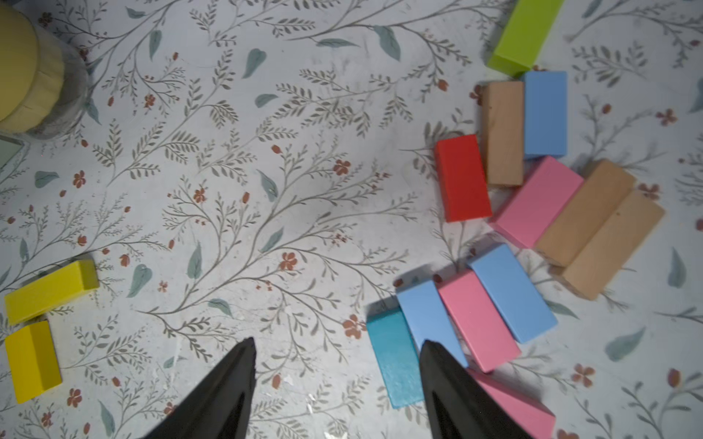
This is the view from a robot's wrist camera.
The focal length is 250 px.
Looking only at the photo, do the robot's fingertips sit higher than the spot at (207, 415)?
yes
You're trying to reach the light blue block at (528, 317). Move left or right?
right
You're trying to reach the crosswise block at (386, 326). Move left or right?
right
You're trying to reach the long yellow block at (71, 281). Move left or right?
left
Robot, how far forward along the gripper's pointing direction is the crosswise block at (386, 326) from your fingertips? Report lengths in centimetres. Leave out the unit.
7.0
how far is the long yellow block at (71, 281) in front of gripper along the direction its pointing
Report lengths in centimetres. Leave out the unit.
11.6
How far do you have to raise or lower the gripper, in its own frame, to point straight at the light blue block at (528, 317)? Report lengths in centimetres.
4.9 down
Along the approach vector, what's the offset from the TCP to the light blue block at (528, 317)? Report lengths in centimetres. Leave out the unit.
6.3
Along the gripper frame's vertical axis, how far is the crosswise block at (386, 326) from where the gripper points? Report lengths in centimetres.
6.7 down
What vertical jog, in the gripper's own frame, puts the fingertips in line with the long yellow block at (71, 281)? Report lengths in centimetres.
6.8 down
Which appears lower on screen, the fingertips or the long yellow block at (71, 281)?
the fingertips
